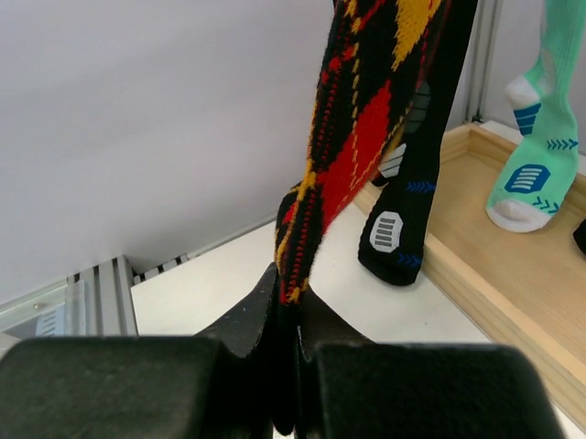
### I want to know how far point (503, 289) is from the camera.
40.2 centimetres

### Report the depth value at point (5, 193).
45.5 centimetres

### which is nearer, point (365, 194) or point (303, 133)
point (365, 194)

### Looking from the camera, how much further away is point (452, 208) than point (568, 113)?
9.7 centimetres

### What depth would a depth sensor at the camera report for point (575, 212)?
46.1 centimetres

